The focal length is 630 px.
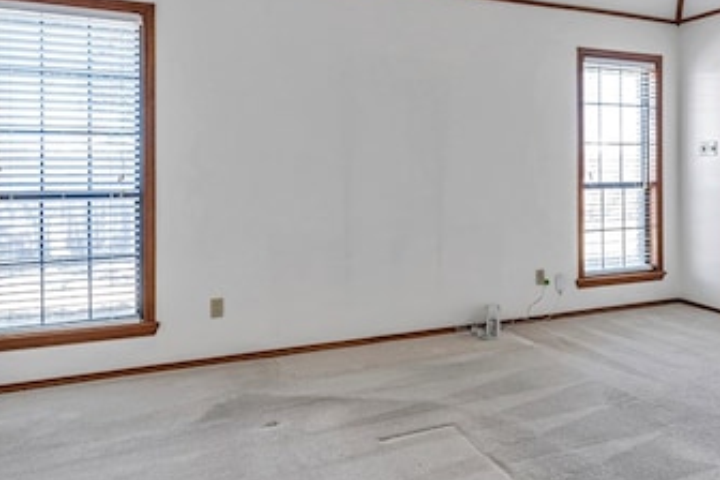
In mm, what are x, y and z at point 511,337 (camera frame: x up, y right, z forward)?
(-690, 1110, 4562)

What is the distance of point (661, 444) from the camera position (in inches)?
113

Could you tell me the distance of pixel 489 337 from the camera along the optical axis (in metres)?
4.54

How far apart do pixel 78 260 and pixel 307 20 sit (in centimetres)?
203

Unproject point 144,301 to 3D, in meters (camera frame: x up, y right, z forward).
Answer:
(-0.34, -1.27, 4.05)

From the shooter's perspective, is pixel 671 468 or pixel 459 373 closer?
pixel 671 468

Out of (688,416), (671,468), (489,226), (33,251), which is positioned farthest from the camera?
(489,226)

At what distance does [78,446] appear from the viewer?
3.18 m

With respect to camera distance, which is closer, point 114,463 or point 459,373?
point 114,463

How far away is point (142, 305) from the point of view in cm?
406

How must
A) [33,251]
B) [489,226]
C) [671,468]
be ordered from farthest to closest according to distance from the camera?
[489,226]
[33,251]
[671,468]

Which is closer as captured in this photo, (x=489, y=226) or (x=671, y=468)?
(x=671, y=468)

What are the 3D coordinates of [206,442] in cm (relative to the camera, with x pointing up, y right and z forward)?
(-91, -68, 315)

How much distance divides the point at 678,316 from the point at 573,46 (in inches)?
93.6

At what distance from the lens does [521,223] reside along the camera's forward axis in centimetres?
486

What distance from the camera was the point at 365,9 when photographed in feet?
13.9

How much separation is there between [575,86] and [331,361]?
113 inches

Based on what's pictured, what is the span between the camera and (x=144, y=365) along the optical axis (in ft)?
13.4

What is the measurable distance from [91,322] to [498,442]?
248 centimetres

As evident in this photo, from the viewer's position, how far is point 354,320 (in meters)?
4.50

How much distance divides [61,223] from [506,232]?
3.02 metres

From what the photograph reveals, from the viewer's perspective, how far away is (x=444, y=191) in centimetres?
460

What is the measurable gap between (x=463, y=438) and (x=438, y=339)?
61.2 inches
